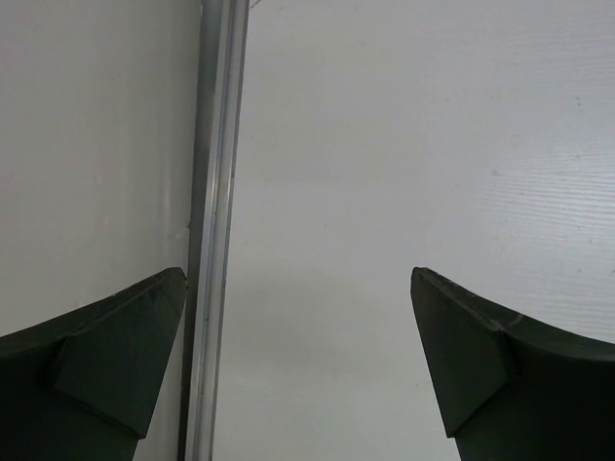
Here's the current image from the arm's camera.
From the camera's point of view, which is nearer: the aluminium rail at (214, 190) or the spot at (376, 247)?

spot at (376, 247)

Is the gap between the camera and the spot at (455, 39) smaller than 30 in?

Yep

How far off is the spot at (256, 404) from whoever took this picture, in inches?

15.1

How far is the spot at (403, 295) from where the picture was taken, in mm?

340

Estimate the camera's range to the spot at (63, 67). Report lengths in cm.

30.2

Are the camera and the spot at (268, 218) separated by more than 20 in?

Nope

